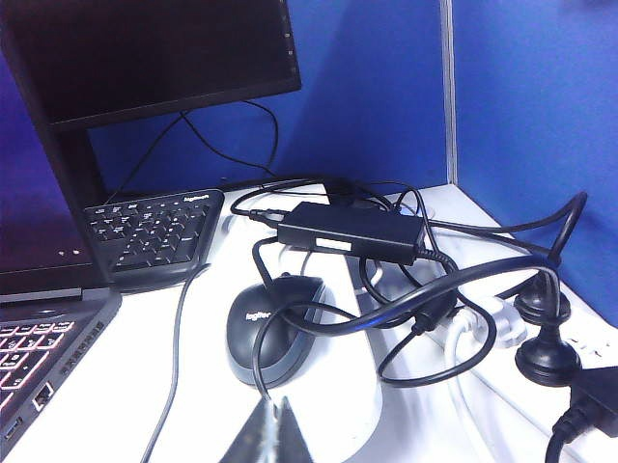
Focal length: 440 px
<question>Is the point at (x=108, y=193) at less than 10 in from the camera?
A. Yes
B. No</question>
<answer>B</answer>
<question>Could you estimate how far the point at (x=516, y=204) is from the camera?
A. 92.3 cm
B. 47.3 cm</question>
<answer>B</answer>
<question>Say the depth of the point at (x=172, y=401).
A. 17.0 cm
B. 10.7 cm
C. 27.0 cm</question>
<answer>C</answer>
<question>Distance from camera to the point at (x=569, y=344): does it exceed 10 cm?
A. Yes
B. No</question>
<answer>A</answer>
